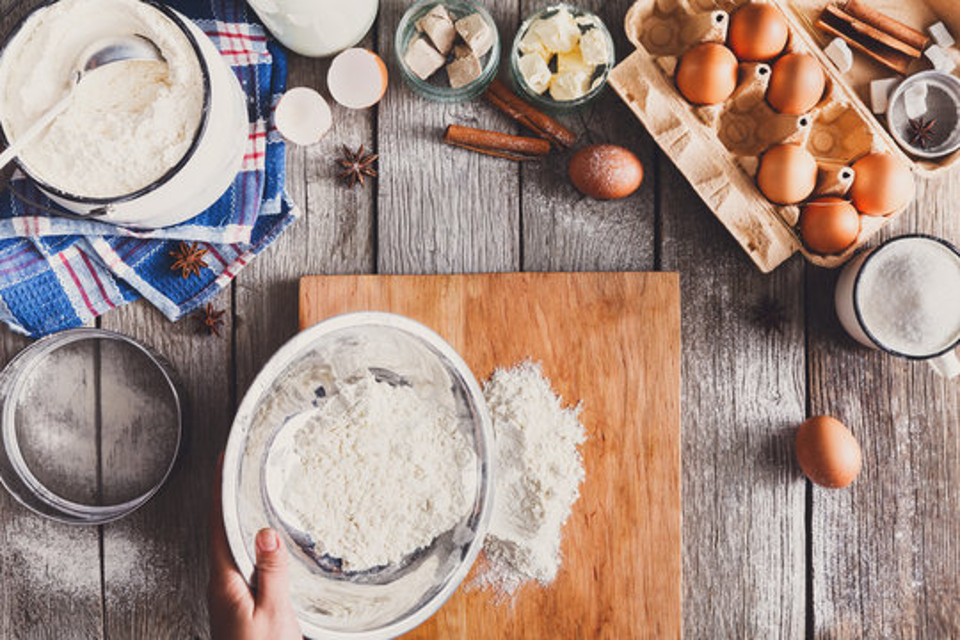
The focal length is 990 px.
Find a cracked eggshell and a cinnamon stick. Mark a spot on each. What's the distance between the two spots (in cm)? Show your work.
Cracked eggshell: at (303, 116), depth ≈ 74.9 cm
Cinnamon stick: at (496, 143), depth ≈ 74.4 cm
Gap in the image plane ≈ 14.9 cm
Depth gap = 74.9 - 74.4 = 0.5 cm
Straight-line distance = sqrt(gap in the image plane^2 + depth gap^2) = sqrt(14.9^2 + 0.5^2) = 14.9 cm
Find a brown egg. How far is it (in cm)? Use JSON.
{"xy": [827, 452], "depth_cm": 72.0}
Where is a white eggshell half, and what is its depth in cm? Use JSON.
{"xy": [358, 79], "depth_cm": 74.5}
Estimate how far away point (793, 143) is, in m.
0.71
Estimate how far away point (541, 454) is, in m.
0.71
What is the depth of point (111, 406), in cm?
75.8
